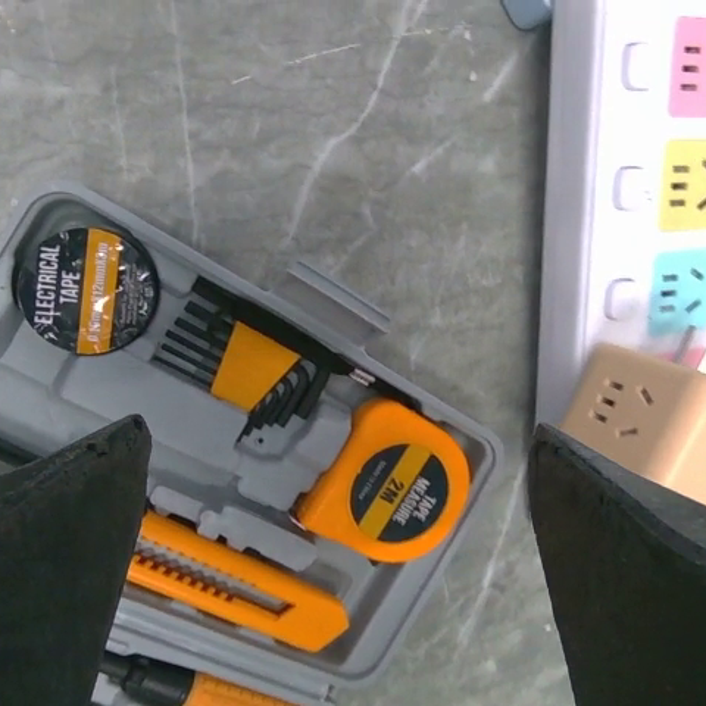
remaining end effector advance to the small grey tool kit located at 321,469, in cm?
roughly 4.0 centimetres

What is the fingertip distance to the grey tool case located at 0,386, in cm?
roughly 13.5 centimetres

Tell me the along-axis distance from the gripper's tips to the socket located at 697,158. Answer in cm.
roughly 13.3 centimetres

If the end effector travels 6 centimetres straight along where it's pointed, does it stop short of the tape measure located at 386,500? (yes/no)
no

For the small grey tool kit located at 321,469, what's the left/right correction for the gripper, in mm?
left by 11 millimetres

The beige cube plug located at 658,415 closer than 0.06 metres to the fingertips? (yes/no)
no

